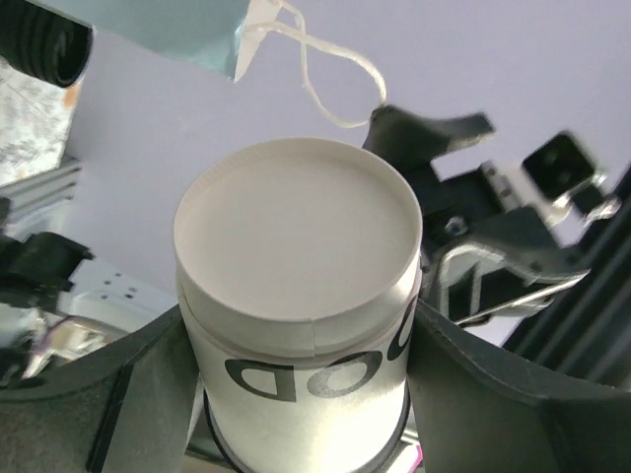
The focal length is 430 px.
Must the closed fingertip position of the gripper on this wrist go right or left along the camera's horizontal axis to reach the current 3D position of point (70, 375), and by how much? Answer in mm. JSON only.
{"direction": "left", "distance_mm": 39}

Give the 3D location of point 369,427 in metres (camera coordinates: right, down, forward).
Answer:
(0.016, 0.057, 0.126)

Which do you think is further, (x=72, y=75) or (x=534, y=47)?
(x=534, y=47)

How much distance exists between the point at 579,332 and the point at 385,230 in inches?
85.76

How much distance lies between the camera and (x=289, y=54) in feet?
2.398

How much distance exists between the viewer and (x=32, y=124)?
56.6 centimetres

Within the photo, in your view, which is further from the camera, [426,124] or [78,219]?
[78,219]

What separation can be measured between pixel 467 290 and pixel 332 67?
1.922 ft

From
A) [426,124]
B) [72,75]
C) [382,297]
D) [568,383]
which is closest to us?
[568,383]

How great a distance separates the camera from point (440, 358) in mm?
99

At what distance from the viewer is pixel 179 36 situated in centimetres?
13.9

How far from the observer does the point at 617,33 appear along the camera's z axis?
73.1 centimetres

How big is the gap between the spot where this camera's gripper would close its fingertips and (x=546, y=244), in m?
0.205

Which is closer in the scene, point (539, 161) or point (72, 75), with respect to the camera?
point (539, 161)

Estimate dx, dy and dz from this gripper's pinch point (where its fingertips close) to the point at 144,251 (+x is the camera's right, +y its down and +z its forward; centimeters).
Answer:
(-34.0, 1.1, 69.7)

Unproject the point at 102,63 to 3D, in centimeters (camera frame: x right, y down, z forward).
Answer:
(-36.4, -29.5, 71.5)

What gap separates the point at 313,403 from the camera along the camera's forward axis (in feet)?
0.353

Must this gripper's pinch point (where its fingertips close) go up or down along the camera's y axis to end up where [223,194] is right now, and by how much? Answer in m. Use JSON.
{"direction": "up", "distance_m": 0.031}

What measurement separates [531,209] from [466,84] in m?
0.536

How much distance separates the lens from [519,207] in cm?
29.8

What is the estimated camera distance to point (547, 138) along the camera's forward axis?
78.9cm

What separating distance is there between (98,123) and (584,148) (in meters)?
0.747

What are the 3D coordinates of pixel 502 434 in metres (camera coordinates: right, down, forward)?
(0.030, 0.032, 0.068)

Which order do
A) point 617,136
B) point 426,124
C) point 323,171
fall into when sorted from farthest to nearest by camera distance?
point 617,136, point 426,124, point 323,171

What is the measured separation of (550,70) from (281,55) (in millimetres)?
475

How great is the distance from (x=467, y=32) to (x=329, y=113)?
27.1 centimetres

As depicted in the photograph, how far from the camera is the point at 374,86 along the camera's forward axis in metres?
0.757
